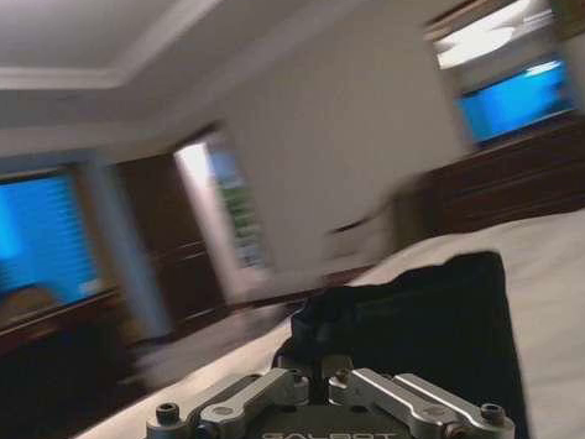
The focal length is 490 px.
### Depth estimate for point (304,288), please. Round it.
373 centimetres

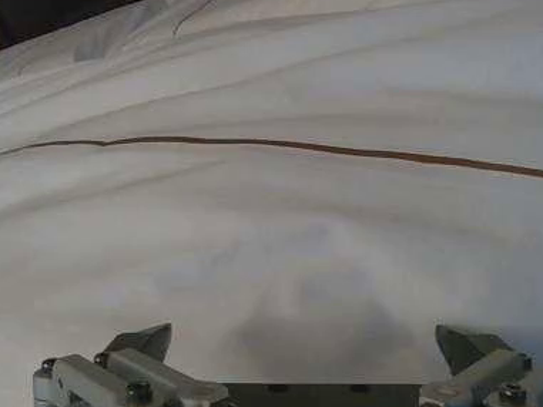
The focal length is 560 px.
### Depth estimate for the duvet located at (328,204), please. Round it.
27 centimetres

